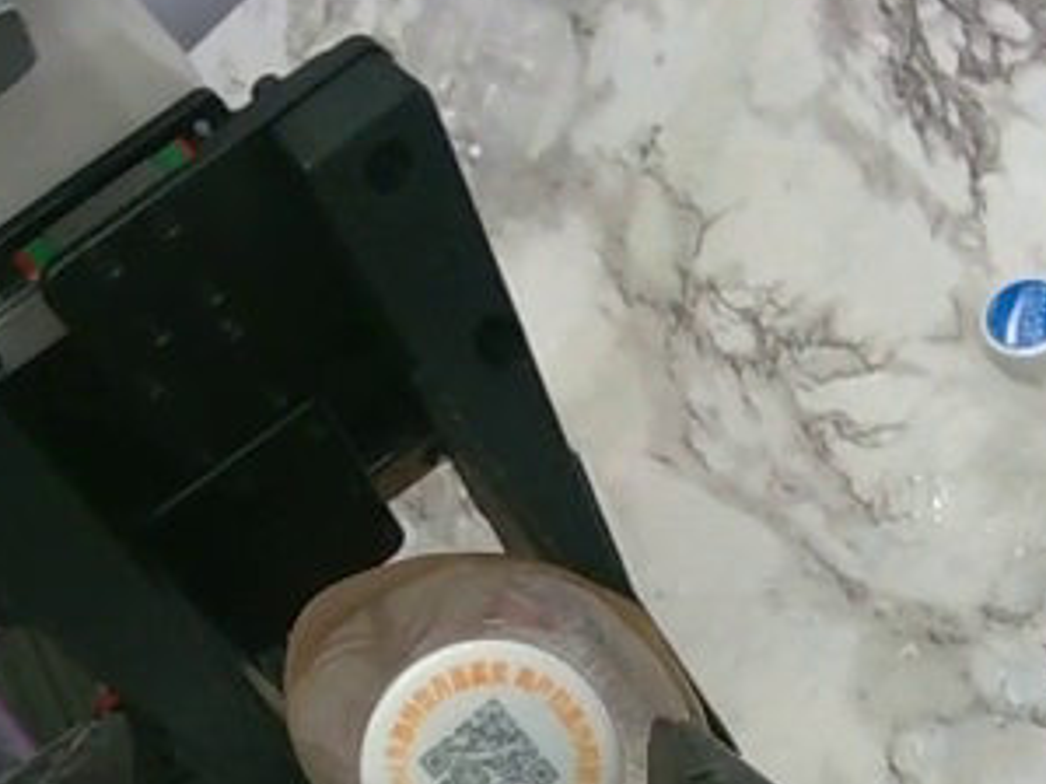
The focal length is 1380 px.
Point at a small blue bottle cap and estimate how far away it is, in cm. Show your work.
Position in the image: (1030, 323)
Edges: (1028, 278), (1028, 372)
Span in pixels = 372 − 278 = 94 px
Real span ≈ 3.1 cm
Depth = focal length × real span / span in pixels = 1380 × 3.1 / 94 = 45.5 cm
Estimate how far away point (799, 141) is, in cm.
52.1
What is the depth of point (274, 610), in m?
0.257
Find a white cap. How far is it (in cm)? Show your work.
Position in the image: (491, 750)
Edges: (362, 771), (620, 771)
Span in pixels = 620 − 362 = 258 px
Real span ≈ 2.9 cm
Depth = focal length × real span / span in pixels = 1380 × 2.9 / 258 = 15.5 cm
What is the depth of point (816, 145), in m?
0.516
